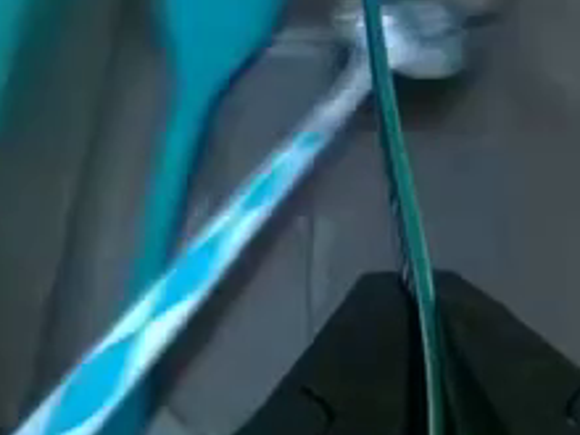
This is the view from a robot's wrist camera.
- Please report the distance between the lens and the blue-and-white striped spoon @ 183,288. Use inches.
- It's 8.2 inches away.
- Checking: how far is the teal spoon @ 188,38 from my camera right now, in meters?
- It's about 0.258 meters away.
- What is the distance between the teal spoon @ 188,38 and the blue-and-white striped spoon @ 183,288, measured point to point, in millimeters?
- That's roughly 87 millimeters.
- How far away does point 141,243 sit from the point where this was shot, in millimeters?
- The camera is 246 millimeters from point 141,243.
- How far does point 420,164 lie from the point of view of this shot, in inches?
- 10.1 inches or so.
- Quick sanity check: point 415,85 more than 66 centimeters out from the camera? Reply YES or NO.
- NO
